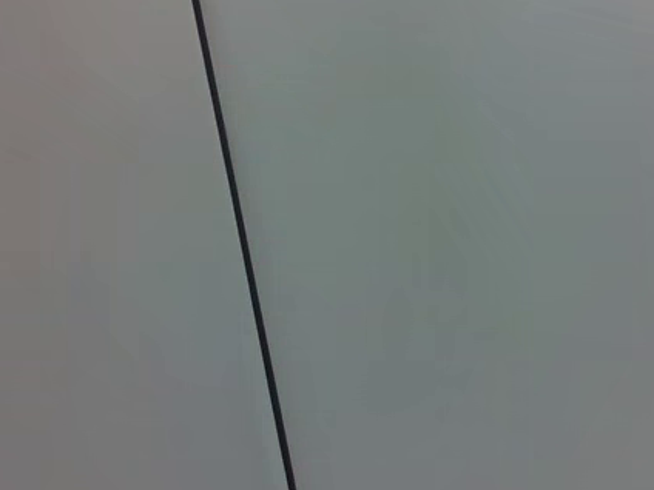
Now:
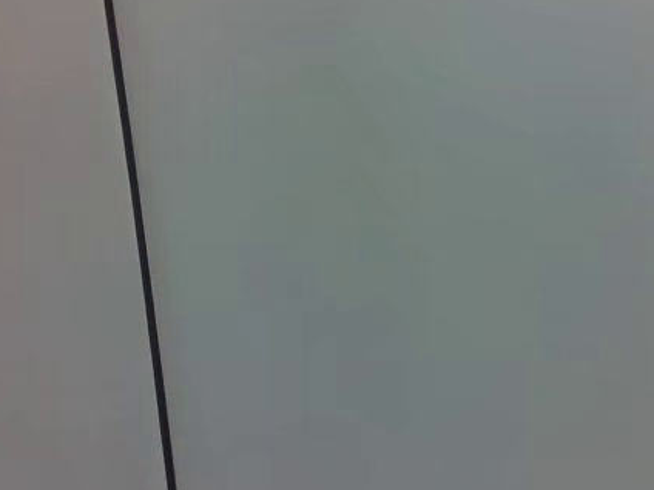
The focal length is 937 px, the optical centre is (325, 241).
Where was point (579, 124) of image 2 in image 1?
[640, 84]
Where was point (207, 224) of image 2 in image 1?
[300, 201]
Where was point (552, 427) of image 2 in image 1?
[637, 369]
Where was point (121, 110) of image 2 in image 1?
[217, 105]
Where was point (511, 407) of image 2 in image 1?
[595, 352]
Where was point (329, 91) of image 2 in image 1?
[402, 73]
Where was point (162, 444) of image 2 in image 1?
[273, 400]
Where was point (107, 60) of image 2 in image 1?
[202, 62]
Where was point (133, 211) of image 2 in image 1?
[233, 194]
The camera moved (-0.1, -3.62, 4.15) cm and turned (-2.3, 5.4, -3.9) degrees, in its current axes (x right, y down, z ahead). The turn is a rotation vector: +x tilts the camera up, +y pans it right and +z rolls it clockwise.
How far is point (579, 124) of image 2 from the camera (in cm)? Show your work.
Same point in image 1: (640, 84)
Lens distortion: small
Without the rotation = (640, 84) rotated by (2.3, -5.4, 3.9) degrees = (557, 68)
Parallax in y = 68 - 124 = -56 px
Pixels from centre = 68 - 241 = -173 px
Depth = (focal length * move down - pixels from centre * move ahead) / parallax = (937 * (-3.62) - (-173) * 4.15) / (-56) = (-3391.94 - (-717.95)) / (-56) = -2673.99 / (-56) = 47.7 cm
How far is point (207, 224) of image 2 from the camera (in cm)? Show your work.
Same point in image 1: (300, 201)
Lens distortion: small
Without the rotation = (300, 201) rotated by (2.3, -5.4, 3.9) degrees = (215, 158)
Parallax in y = 158 - 224 = -66 px
Pixels from centre = 158 - 241 = -83 px
Depth = (focal length * move down - pixels from centre * move ahead) / parallax = (937 * (-3.62) - (-83) * 4.15) / (-66) = (-3391.94 - (-344.45)) / (-66) = -3047.49 / (-66) = 46.2 cm
